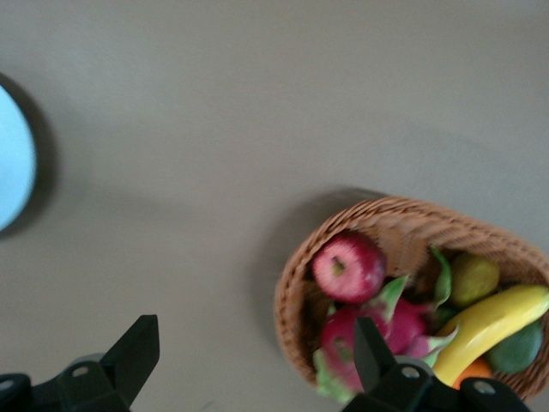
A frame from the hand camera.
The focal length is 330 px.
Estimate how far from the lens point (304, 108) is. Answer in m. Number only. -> 0.374
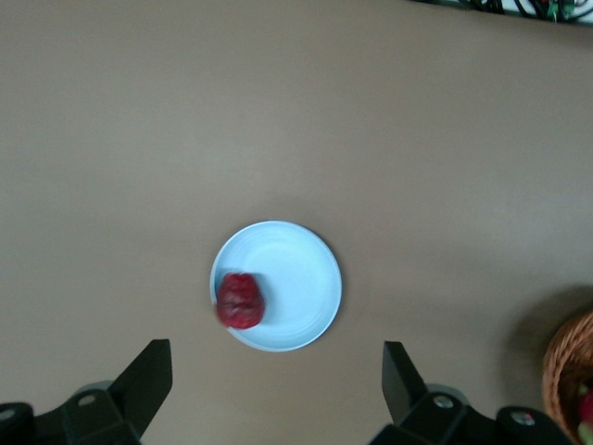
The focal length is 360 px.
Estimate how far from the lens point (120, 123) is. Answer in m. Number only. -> 0.577
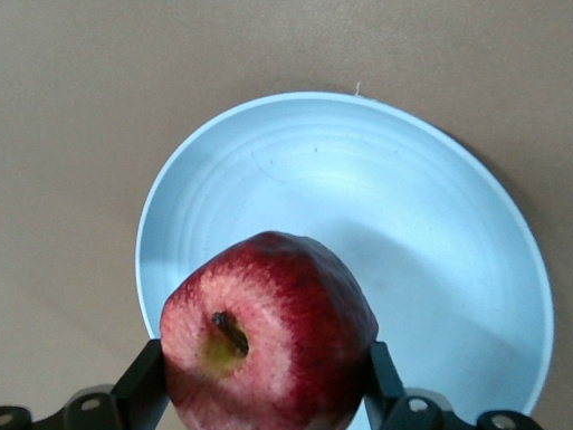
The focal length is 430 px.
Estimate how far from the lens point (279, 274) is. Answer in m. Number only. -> 0.130
